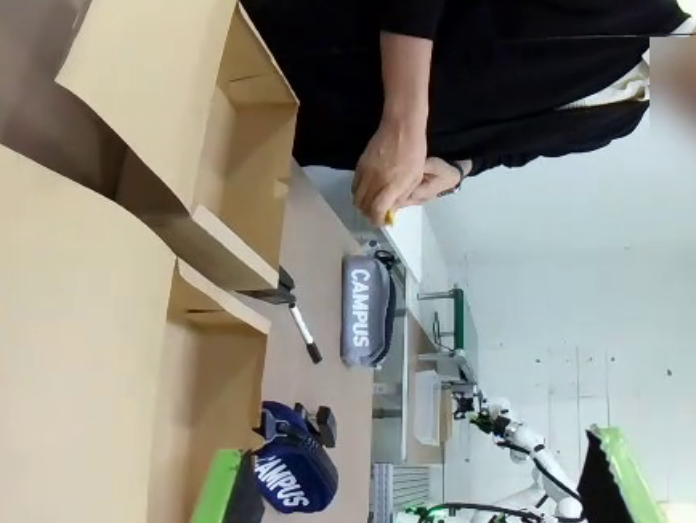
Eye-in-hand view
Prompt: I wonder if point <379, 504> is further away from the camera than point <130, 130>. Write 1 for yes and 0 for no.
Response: 1

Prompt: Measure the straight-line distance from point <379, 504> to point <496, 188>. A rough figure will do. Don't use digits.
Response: one hundred eighty-eight centimetres

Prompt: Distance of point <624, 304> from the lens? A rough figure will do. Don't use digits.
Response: three hundred forty-two centimetres

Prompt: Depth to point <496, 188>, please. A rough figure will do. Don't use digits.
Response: three hundred seventeen centimetres

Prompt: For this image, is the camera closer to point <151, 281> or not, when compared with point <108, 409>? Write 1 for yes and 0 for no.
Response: 0

